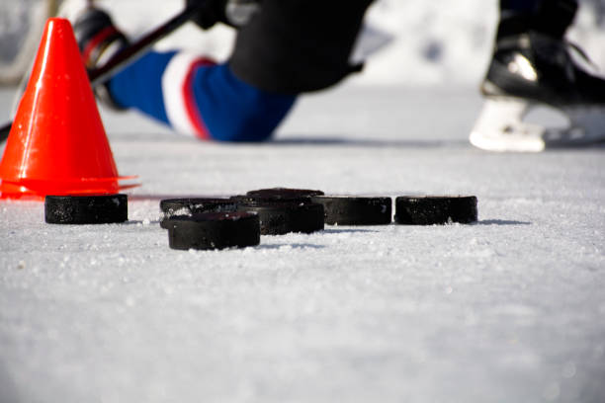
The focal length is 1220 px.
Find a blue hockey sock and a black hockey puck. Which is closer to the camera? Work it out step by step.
Blue hockey sock: pixel (200, 98), depth ≈ 192.3 cm
Black hockey puck: pixel (213, 230), depth ≈ 101.9 cm
Comparison: 101.9 < 192.3
Answer: black hockey puck
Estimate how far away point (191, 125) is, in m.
1.982
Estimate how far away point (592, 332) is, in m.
0.849
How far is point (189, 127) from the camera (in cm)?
198.9
